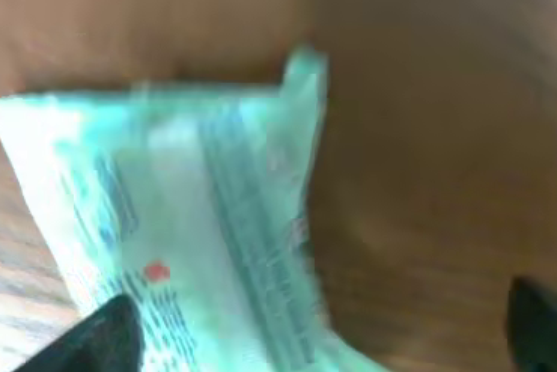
> The light green snack packet near (161, 169): how far in front of the fingers, along the direction the hand points?
[a] 22 mm [b] 39 mm [c] 7 mm [d] 12 mm
[b]
> need to line up on the light green snack packet near (161, 169), how much each way
[a] 38 mm to the right, 15 mm up [b] 38 mm to the left, 15 mm up
[b]
